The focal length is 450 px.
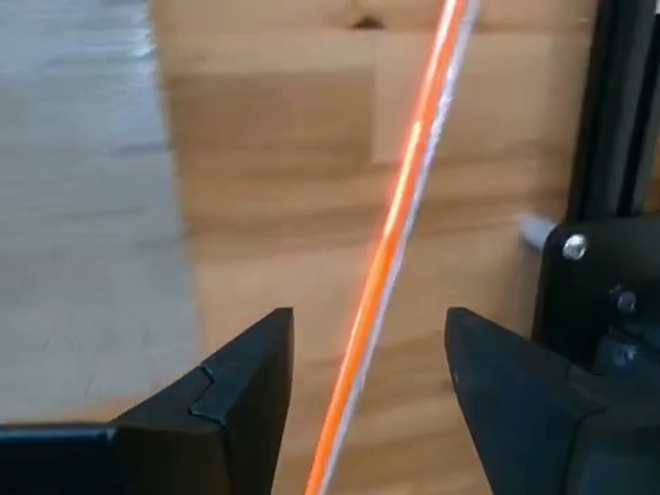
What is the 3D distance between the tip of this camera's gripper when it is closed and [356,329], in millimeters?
69

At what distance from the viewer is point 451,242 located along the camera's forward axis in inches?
6.82

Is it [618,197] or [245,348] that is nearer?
[245,348]

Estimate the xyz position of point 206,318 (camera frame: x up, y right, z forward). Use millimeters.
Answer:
(-26, -44, 162)

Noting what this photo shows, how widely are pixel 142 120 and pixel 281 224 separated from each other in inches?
2.14

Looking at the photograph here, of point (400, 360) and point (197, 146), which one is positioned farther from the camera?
point (400, 360)

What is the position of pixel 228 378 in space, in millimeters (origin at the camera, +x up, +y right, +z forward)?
(-20, -16, 69)

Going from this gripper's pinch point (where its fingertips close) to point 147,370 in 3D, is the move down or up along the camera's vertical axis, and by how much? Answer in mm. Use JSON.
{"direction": "down", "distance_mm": 26}

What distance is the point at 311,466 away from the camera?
7.72 inches

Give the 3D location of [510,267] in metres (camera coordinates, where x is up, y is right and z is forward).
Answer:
(-0.008, 0.074, 0.183)

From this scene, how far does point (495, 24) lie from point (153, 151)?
0.120m

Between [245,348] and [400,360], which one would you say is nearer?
[245,348]

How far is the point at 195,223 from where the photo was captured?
150 millimetres

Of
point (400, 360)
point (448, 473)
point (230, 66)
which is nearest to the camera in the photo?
point (230, 66)

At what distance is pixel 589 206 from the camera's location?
17.4 centimetres

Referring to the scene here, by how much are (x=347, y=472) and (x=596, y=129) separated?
176mm

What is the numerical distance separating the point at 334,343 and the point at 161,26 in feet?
0.404

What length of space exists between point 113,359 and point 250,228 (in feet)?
0.225

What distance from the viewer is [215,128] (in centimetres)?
14.1

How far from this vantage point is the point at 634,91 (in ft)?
0.519

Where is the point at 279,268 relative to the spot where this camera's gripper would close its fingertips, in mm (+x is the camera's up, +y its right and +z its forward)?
(11, -30, 52)

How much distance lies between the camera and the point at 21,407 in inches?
6.21

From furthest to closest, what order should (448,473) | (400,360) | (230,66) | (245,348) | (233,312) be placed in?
(448,473), (400,360), (233,312), (230,66), (245,348)

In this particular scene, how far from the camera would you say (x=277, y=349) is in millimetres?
83

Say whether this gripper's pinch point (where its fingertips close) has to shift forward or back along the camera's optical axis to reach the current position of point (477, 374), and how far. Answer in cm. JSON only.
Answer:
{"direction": "back", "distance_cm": 2.2}

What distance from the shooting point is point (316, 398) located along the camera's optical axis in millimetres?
184

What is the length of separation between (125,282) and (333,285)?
72 millimetres
